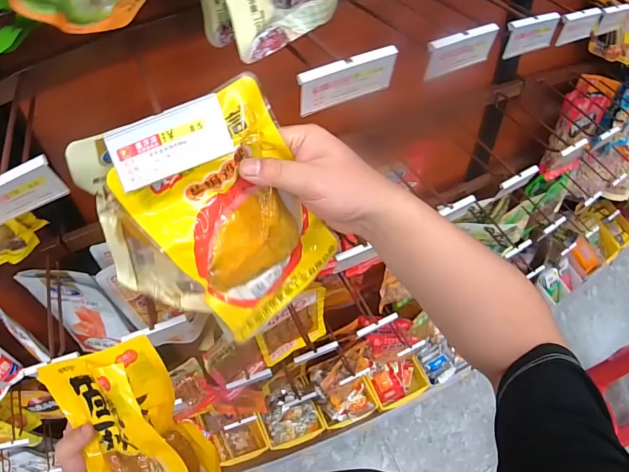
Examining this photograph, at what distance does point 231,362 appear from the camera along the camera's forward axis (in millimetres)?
875

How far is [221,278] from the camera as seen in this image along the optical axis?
336 mm

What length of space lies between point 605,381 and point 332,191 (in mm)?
1974

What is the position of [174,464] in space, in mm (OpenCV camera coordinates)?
(-110, 198, 315)

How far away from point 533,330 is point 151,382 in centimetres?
34.5

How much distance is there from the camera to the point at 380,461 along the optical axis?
1.39 meters

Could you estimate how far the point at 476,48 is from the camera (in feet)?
1.15

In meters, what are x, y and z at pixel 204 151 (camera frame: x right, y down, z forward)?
(-0.075, -0.058, 0.283)

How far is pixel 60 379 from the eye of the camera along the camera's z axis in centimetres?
36.3

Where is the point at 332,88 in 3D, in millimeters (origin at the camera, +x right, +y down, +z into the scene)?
(16, -112, 317)

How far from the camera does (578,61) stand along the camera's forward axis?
846 mm

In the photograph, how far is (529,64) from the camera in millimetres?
774

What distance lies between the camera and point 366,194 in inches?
13.49

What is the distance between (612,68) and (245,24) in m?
1.15

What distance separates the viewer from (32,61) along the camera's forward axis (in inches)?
14.05
